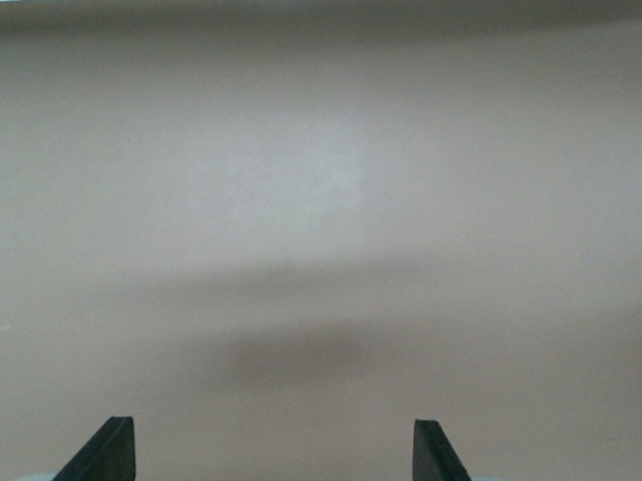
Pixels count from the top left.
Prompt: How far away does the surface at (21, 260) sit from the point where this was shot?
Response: Looks like 477 millimeters.

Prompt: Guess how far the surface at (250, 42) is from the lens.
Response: 479 millimeters or so.

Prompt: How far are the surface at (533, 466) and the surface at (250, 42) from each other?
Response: They're about 545 millimeters apart.

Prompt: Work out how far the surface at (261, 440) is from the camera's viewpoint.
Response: The camera is 500 millimeters from the surface at (261, 440).

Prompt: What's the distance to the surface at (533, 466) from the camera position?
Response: Estimated at 519 millimeters.

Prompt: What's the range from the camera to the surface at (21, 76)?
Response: Roughly 467 millimeters.

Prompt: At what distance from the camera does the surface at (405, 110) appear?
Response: Depth: 491 millimeters.

